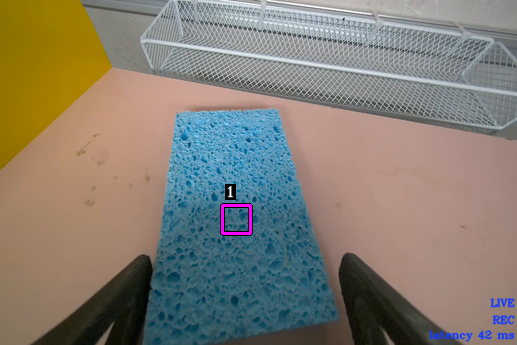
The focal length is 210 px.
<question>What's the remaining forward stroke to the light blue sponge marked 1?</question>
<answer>11 mm</answer>
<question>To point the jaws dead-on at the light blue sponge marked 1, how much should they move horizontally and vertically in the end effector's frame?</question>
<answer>Left 4 mm and up 19 mm</answer>
